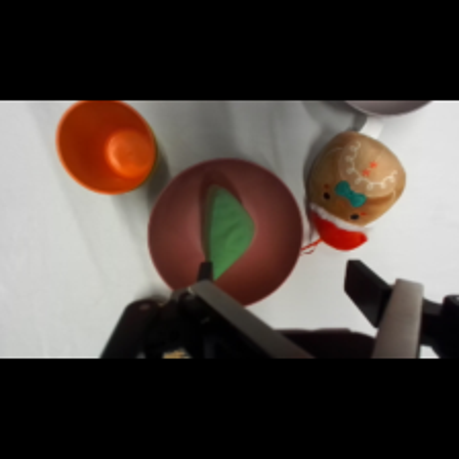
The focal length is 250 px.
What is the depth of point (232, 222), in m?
0.312
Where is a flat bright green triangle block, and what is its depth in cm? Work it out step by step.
Pixel: (228, 234)
Edges: (228, 191), (228, 267)
Apparent span = 267 - 191 = 76 px
Physical span: about 9.7 cm
Distance from the camera = focal length * physical span / apparent span = 250 * 9.7 / 76 = 31.9 cm
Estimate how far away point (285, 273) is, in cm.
29.6
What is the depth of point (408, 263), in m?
0.377
